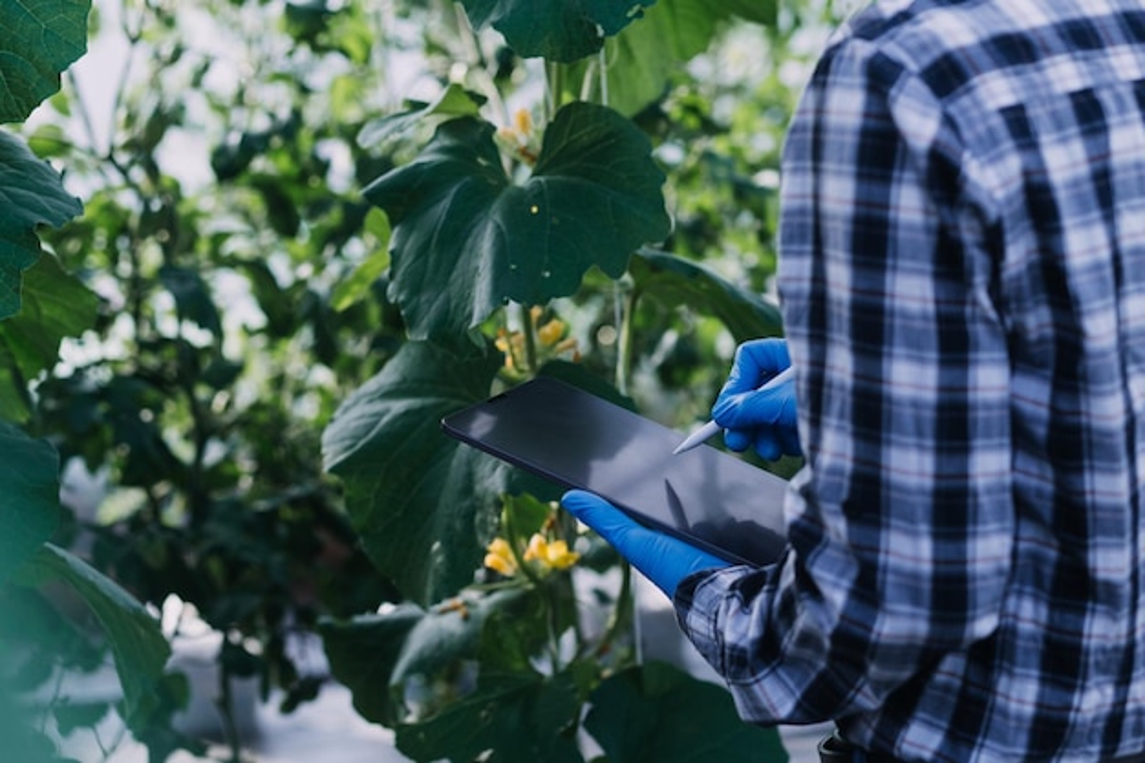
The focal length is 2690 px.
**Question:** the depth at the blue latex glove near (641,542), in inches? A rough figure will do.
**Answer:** 76 inches

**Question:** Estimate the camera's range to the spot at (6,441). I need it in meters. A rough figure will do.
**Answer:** 2.24 meters

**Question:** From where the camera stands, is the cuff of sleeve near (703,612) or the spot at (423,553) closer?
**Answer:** the cuff of sleeve near (703,612)

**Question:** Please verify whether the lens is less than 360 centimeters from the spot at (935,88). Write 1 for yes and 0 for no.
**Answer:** 1

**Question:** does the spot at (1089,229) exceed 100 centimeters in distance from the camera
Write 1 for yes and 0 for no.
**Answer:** 1

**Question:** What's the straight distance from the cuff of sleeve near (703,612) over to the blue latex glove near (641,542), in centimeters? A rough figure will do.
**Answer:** 16 centimeters

